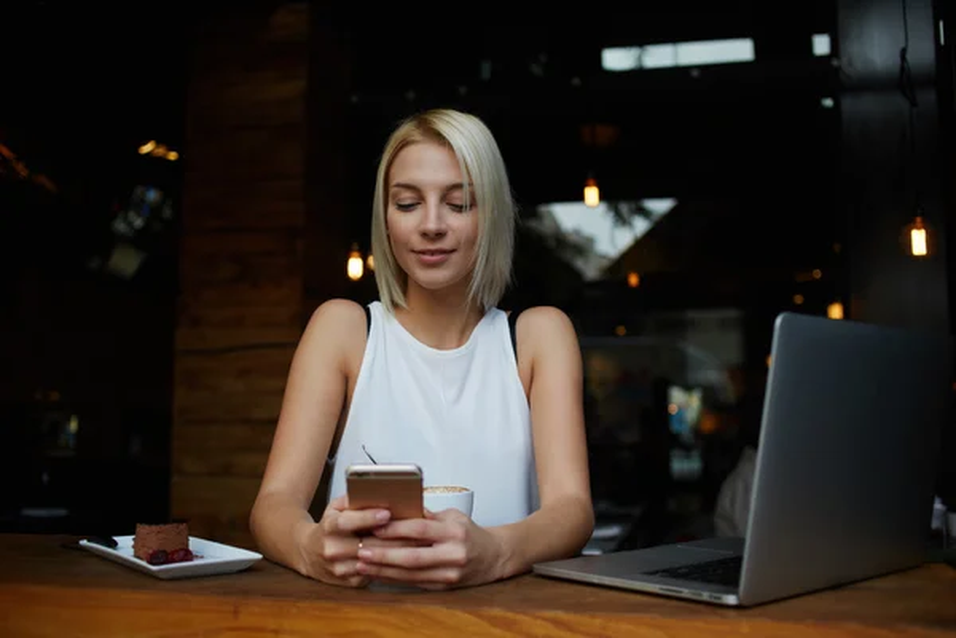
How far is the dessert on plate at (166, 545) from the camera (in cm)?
126.0
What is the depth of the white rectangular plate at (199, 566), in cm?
124.3
